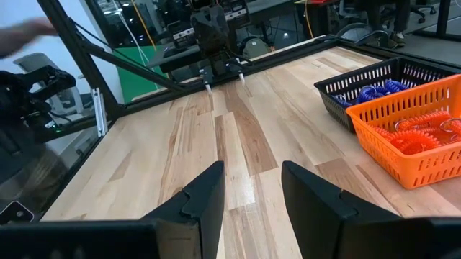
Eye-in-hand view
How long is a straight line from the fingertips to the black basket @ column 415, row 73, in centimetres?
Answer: About 39.0 centimetres from the black basket @ column 415, row 73.
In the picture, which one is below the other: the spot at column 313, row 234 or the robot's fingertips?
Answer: The spot at column 313, row 234 appears below the robot's fingertips in the picture.
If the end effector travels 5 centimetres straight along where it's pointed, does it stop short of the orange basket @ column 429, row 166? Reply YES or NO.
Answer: YES.
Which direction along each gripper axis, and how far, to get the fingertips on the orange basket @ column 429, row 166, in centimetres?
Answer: Shift 17.2 centimetres to the right, 5.2 centimetres down and 9.7 centimetres forward.
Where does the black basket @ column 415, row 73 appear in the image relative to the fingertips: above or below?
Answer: The black basket @ column 415, row 73 appears above the fingertips in the image.
